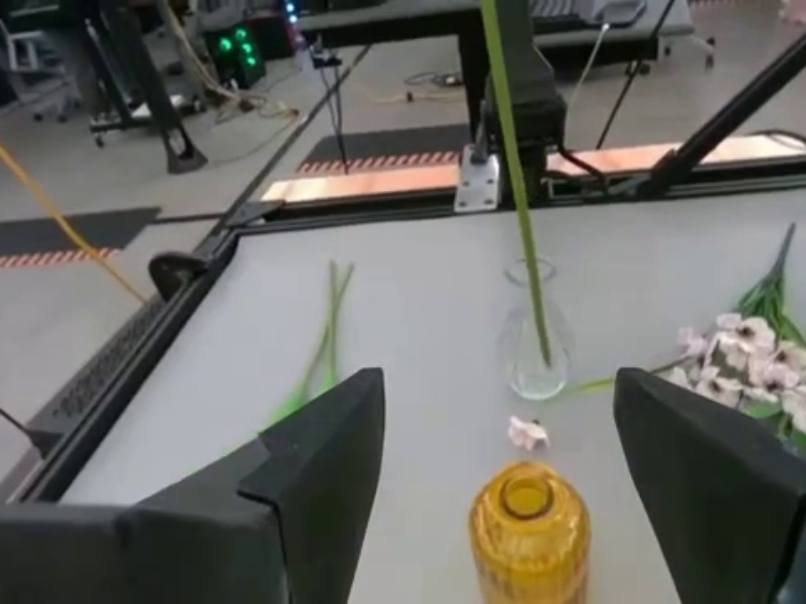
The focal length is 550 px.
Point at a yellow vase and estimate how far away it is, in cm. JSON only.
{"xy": [528, 510], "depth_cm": 25.5}
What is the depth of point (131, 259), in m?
2.50
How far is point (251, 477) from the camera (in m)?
0.07
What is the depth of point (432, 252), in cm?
60.7
